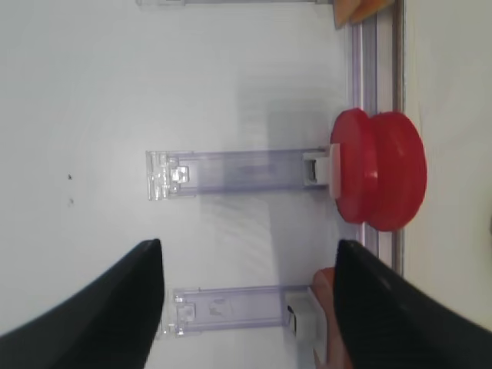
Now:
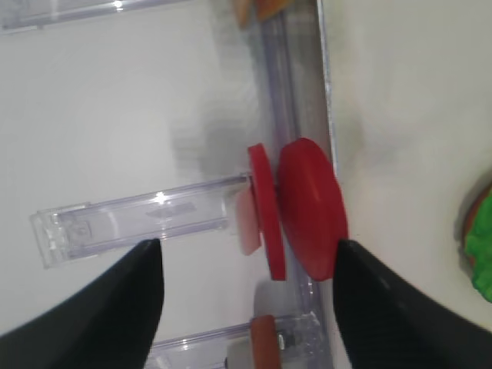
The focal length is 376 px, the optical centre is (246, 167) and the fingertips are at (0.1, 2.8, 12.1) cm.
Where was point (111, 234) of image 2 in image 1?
[204, 182]
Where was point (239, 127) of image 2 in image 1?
[322, 110]
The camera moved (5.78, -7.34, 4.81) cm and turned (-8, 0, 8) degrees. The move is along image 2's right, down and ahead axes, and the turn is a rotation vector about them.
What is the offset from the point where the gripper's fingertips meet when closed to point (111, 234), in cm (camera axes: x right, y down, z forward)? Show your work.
Match in image 1: (204, 182)
Lens distortion: small
With the camera's turn undone = (204, 182) rotated by (8, 0, -8) degrees = (203, 135)
Shift in y = 135 - 234 = -99 px
Pixels from centre = 135 - 167 = -32 px
Depth = (focal length * move down - pixels from centre * move ahead) / shift = (376 * (-7.34) - (-32) * 4.81) / (-99) = (-2759.84 - (-153.92)) / (-99) = -2605.92 / (-99) = 26.3 cm
Right of the camera = (x - centre x) * depth / focal length = (111 - 246) * 26.3 / 376 = -9.4 cm
Down from the camera = (y - centre y) * depth / focal length = (234 - 167) * 26.3 / 376 = 4.7 cm
Offset = (right, down, depth) - fingertips = (-9.4, 4.7, 26.3) - (0.1, 2.8, 12.1) = (-9.5, 1.9, 14.2) cm
Would the fingertips close on that exact spot? no
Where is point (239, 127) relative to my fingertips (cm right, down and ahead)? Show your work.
Match in image 1: (322, 110)
Lens distortion: small
With the camera's turn undone = (322, 110) rotated by (8, 0, -8) degrees = (312, 44)
Shift in y = 44 - 127 = -83 px
Pixels from centre = 44 - 167 = -123 px
Depth = (focal length * move down - pixels from centre * move ahead) / shift = (376 * (-7.34) - (-123) * 4.81) / (-83) = (-2759.84 - (-591.63)) / (-83) = -2168.21 / (-83) = 26.1 cm
Right of the camera = (x - centre x) * depth / focal length = (239 - 246) * 26.1 / 376 = -0.5 cm
Down from the camera = (y - centre y) * depth / focal length = (127 - 167) * 26.1 / 376 = -2.8 cm
Offset = (right, down, depth) - fingertips = (-0.5, -2.8, 26.1) - (0.1, 2.8, 12.1) = (-0.6, -5.6, 14.0) cm
Would the fingertips close on that exact spot? no
